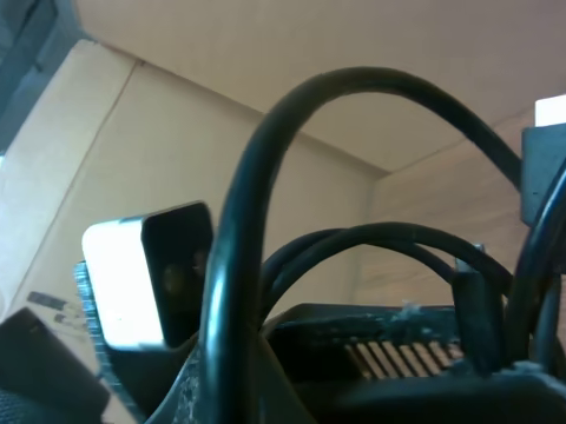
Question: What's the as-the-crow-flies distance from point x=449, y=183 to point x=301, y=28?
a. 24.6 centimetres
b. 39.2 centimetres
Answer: b

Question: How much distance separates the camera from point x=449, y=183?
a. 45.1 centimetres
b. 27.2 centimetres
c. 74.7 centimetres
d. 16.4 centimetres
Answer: c

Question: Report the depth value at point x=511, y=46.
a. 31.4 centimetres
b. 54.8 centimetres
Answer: b

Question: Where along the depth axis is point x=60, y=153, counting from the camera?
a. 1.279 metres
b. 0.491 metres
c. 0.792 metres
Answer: c

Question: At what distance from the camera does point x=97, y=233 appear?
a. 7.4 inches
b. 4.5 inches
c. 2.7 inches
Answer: b

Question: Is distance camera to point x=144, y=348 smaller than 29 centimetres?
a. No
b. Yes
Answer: b

